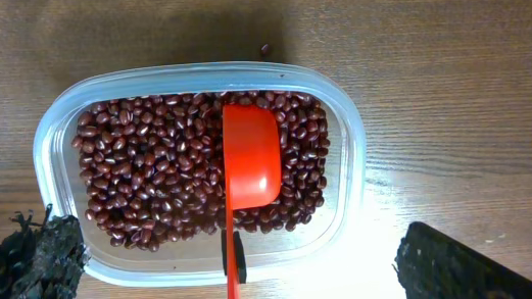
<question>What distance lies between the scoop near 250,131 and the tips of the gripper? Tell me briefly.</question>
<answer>Close to 3.2 in.</answer>
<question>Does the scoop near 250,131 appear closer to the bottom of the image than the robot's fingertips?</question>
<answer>No.</answer>
